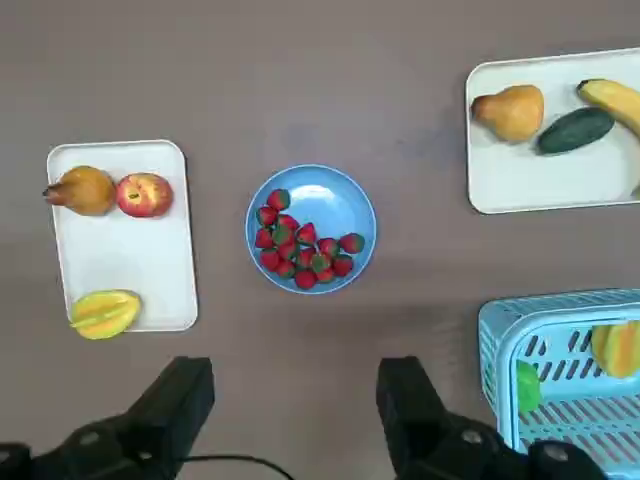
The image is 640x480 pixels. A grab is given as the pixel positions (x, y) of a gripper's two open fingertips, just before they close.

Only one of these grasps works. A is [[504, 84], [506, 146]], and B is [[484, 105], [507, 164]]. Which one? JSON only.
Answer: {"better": "A", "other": "finger_hits_object"}

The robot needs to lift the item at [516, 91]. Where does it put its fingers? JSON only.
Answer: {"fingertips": [[495, 88], [517, 148]]}

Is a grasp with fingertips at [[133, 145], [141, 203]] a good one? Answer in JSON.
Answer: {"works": false, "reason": "finger_hits_object"}

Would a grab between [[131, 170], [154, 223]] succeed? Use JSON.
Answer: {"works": true}

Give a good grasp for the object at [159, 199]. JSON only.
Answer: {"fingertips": [[143, 166], [149, 224]]}

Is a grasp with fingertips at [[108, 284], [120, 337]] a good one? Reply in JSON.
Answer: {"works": true}

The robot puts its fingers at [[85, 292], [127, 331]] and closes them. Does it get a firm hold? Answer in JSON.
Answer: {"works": true}

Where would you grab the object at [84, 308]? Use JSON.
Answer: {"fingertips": [[106, 284], [112, 339]]}

